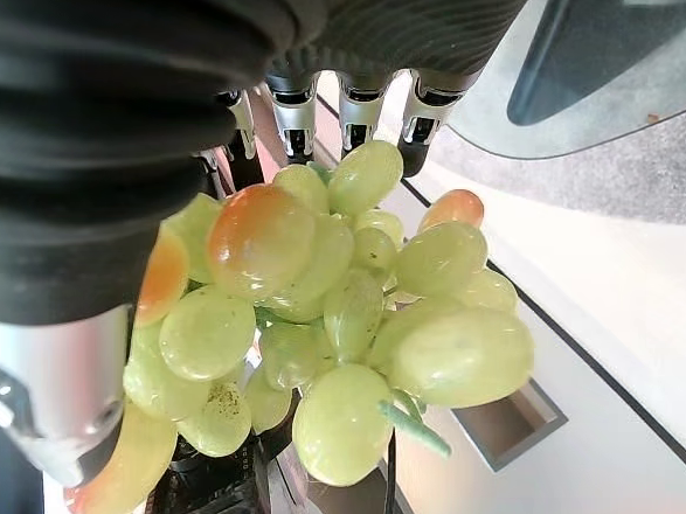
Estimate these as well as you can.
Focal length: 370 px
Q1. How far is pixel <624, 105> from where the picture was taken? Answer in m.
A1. 0.438 m.

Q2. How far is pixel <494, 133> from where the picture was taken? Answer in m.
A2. 0.621 m.

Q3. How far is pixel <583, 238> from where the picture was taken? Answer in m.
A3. 1.038 m.

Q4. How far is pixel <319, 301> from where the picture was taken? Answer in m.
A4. 0.112 m.

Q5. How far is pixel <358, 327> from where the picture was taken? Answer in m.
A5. 0.106 m.

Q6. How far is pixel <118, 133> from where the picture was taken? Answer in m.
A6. 0.048 m.

